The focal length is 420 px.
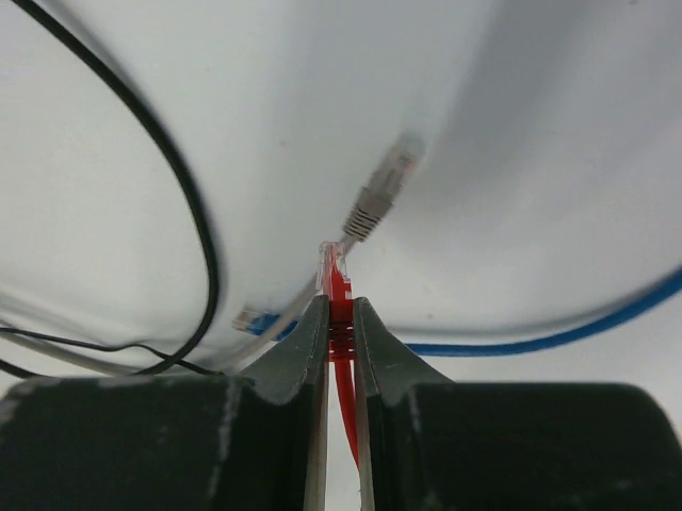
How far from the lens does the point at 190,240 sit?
0.22m

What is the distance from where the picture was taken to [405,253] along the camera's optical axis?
194 millimetres

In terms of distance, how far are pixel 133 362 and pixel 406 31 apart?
26.6 centimetres

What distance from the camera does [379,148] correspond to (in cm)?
17.3

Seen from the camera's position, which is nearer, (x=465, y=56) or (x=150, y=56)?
(x=465, y=56)

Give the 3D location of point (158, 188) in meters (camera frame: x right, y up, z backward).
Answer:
(-0.095, 0.035, -0.210)

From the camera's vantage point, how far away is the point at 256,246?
0.21 meters

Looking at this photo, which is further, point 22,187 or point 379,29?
point 22,187

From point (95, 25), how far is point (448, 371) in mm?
232

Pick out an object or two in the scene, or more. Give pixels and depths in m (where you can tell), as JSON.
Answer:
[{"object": "blue cable", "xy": [555, 339]}, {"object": "loose grey plug", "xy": [384, 192], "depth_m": 0.182}, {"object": "red plug", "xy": [339, 303], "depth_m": 0.140}]

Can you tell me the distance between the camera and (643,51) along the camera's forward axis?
0.450 ft

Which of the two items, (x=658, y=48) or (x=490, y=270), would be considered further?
(x=490, y=270)

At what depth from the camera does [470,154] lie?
0.545 feet

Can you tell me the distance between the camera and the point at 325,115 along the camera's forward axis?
0.17m

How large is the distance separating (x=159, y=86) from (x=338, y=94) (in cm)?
8.2

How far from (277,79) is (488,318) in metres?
0.14

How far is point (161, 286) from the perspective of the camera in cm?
24.3

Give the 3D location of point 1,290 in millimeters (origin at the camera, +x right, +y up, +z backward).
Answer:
(-236, -22, -283)
